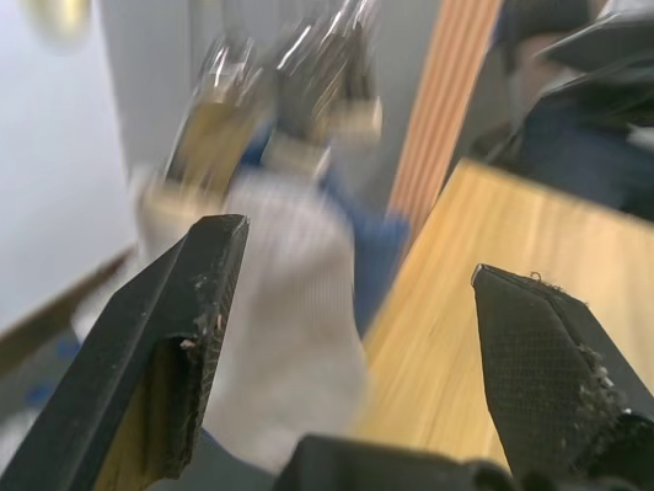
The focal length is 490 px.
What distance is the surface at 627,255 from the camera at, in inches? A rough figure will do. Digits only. 17
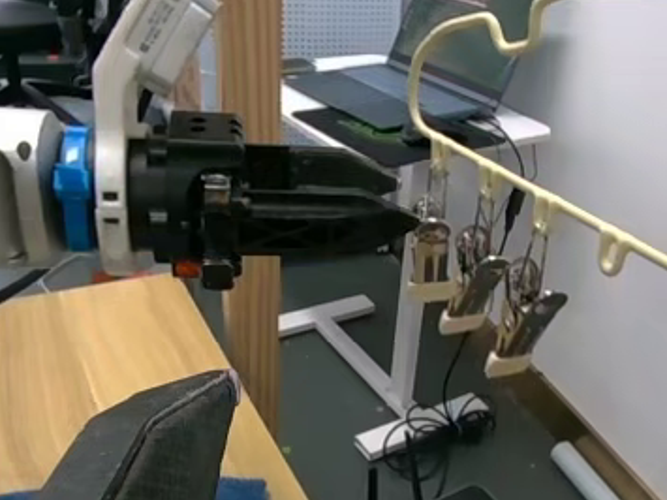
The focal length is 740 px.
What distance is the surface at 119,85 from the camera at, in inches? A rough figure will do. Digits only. 11
